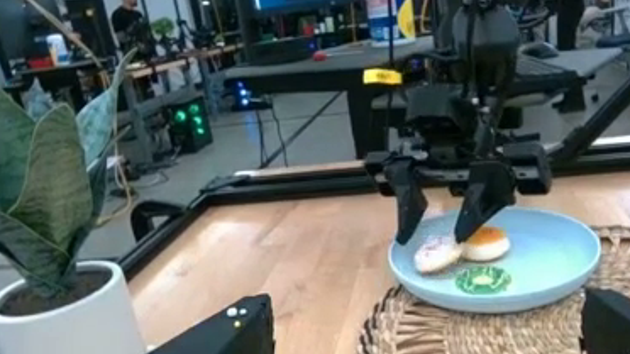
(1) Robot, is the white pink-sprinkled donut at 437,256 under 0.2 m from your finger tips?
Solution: no
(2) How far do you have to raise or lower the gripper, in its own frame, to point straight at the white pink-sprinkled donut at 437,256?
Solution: down: 0.151 m
